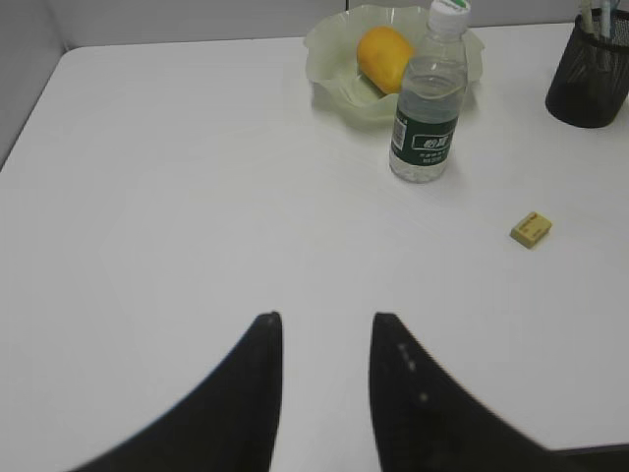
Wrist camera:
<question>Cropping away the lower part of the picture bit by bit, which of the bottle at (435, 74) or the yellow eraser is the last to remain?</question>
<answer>The bottle</answer>
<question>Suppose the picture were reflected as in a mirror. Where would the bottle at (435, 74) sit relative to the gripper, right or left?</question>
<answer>Left</answer>
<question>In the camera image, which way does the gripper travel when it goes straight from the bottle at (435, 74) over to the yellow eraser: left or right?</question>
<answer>Right</answer>
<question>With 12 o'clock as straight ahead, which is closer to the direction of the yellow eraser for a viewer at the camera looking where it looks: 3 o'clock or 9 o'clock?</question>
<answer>3 o'clock</answer>
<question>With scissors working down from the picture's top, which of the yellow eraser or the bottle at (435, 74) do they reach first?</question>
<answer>The bottle</answer>
